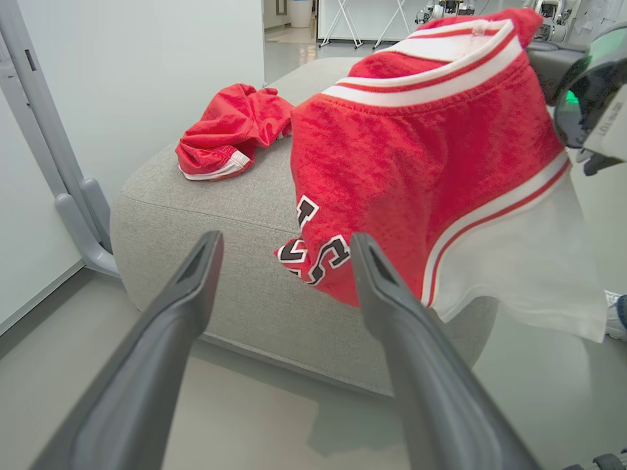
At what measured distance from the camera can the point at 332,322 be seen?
0.390 metres

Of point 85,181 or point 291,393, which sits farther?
point 85,181

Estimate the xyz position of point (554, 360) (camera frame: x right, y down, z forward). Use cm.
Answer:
(44.5, 23.1, 62.8)

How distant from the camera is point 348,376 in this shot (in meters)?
0.449

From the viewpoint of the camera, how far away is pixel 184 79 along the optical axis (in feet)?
2.835

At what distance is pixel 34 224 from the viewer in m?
0.542

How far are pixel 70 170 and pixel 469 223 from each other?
721 mm

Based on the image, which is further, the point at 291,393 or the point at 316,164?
the point at 291,393

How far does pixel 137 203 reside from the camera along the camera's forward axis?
42.4cm

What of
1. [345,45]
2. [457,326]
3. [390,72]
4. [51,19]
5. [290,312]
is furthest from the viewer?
[345,45]

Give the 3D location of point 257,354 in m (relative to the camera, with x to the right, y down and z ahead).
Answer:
(-0.088, 0.187, 0.496)

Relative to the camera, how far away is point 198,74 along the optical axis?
92.2cm

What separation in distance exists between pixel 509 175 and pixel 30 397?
0.741 m

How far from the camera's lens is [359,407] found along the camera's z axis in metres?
0.541

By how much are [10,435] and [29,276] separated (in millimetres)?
275

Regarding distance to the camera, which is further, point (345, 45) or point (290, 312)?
point (345, 45)

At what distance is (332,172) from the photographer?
194 mm

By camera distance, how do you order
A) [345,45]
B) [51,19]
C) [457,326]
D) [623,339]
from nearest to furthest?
[457,326] < [51,19] < [623,339] < [345,45]

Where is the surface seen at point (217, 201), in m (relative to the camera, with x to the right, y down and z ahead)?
(-0.125, -0.044, 0.403)

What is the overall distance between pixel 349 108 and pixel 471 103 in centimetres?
6.4

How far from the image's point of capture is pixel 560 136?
17.6cm

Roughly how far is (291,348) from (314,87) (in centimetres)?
58.5

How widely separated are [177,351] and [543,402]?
694 mm
